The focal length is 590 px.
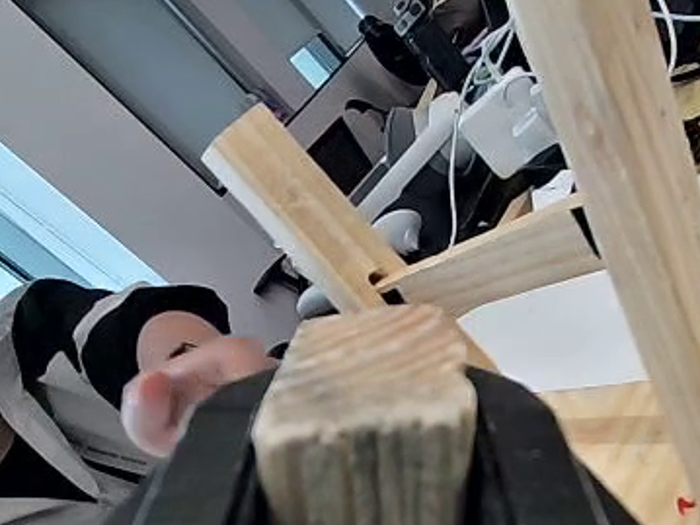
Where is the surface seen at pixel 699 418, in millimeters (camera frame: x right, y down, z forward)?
(104, 46, 168)

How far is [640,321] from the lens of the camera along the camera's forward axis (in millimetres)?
161

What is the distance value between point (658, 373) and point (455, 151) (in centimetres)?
56.6

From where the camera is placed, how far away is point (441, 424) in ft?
0.208

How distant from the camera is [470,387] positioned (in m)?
0.071

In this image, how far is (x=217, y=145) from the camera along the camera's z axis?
0.269 meters

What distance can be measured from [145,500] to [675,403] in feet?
0.531

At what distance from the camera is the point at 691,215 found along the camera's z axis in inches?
6.09

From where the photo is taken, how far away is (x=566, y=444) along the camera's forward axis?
0.066 m

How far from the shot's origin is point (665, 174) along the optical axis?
150 millimetres

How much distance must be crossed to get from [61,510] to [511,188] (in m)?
0.583

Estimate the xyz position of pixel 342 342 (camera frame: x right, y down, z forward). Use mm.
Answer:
(-1, 12, 90)

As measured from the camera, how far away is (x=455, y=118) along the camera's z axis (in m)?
0.706

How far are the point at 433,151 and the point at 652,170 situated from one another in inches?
22.31

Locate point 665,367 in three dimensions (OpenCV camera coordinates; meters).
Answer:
(0.091, 0.030, 0.165)

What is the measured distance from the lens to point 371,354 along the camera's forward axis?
0.277 ft

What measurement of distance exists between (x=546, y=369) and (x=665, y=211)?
0.753 ft
